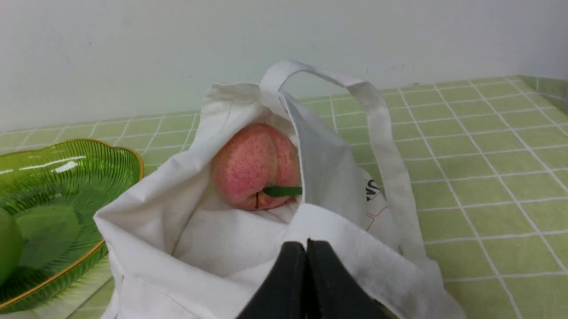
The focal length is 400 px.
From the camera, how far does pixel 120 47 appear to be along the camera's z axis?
0.506 metres

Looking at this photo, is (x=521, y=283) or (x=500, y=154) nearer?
(x=521, y=283)

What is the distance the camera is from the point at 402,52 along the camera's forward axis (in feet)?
1.680

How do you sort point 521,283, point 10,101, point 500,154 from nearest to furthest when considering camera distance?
1. point 521,283
2. point 500,154
3. point 10,101

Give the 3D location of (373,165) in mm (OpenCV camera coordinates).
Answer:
(93, 2, 417)

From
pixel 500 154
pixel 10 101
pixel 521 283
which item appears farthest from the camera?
pixel 10 101

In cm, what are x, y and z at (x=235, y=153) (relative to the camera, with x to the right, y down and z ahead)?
(-3.7, -0.8, 30.8)

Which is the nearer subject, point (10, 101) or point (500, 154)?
point (500, 154)

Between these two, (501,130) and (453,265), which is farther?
(501,130)

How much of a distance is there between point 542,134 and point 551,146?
2.2 centimetres

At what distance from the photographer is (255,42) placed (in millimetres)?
503

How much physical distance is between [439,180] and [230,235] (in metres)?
0.196

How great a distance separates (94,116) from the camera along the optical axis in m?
0.567

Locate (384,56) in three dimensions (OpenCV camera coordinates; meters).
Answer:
(0.129, -0.138, 0.515)

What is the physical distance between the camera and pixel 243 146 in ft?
1.010

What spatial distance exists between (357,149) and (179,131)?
0.768ft

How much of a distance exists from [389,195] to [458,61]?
0.905ft

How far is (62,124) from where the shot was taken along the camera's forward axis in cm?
56.6

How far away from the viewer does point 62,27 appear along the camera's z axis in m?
0.489

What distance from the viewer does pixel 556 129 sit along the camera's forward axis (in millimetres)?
424

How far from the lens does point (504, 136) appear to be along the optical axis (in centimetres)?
41.9

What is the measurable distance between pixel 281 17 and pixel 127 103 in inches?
9.57

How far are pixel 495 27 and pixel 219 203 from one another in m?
0.401
